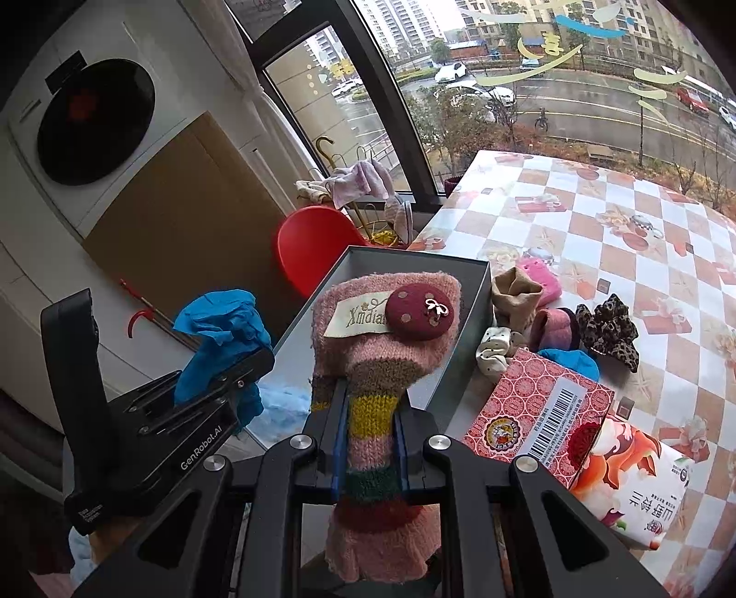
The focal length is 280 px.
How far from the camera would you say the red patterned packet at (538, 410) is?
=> around 14.2 centimeters
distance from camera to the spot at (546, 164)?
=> around 48.2 centimeters
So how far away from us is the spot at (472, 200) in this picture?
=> around 51.0 centimeters
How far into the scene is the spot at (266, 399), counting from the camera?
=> around 28.9 centimeters
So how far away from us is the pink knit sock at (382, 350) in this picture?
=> around 10.9 centimeters
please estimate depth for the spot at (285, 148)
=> around 114.2 centimeters
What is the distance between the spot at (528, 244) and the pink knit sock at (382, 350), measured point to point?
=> around 40.4 centimeters
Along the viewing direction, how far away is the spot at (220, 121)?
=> around 92.5 centimeters
